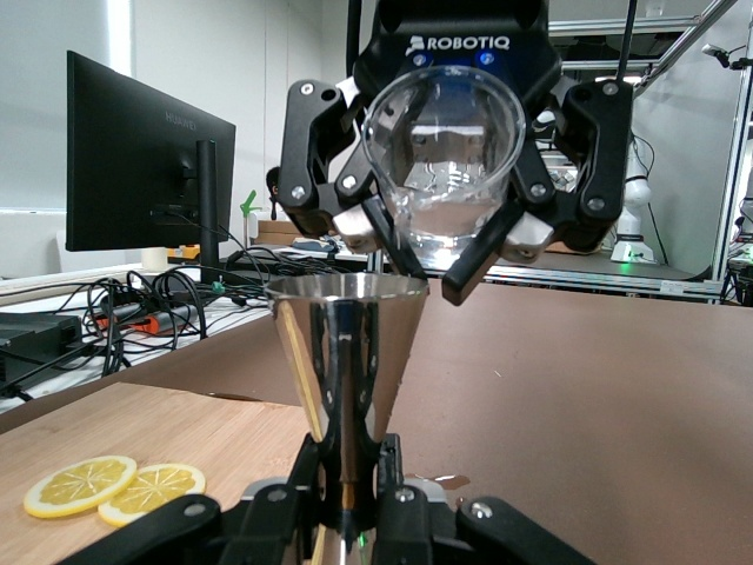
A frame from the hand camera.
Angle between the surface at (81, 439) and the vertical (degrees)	89°
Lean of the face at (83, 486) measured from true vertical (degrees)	86°
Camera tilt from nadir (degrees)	81°
